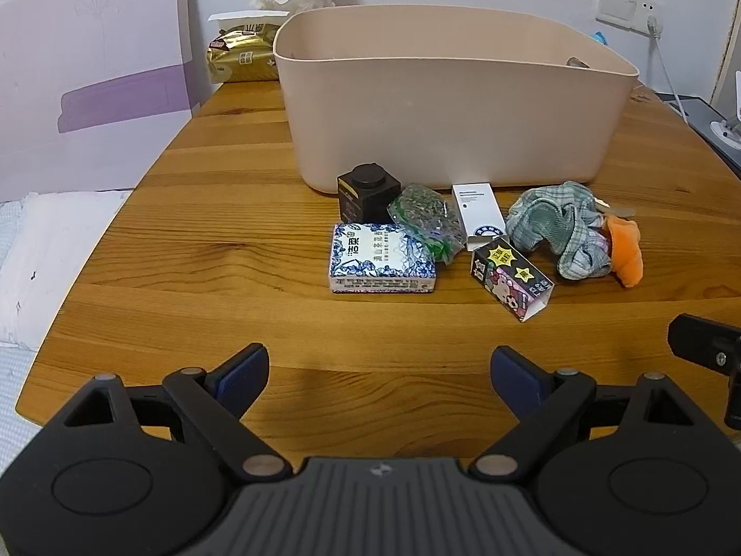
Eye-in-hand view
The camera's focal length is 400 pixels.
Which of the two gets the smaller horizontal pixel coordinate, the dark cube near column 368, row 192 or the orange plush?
the dark cube

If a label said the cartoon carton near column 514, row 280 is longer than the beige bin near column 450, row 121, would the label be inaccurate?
yes

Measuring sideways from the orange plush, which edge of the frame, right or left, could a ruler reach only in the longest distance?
left

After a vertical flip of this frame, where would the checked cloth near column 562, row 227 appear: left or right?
right

